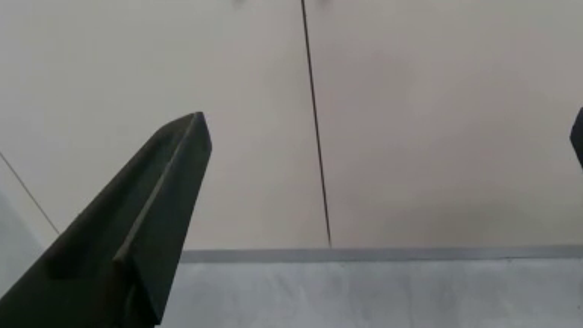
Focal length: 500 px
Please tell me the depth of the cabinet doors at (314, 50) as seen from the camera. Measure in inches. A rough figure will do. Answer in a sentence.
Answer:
The cabinet doors at (314, 50) is at a depth of 19 inches.
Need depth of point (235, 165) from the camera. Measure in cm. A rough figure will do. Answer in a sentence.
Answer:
Along the camera's viewing axis, point (235, 165) is 61 centimeters out.
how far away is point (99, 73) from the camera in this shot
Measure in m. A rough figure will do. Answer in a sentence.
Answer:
Looking through the camera, point (99, 73) is about 0.53 meters away.
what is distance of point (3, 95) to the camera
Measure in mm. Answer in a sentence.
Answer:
Seen from the camera, point (3, 95) lies at a depth of 559 millimeters.
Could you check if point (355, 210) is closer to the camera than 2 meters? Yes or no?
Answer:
yes
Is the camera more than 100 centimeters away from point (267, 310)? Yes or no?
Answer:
no
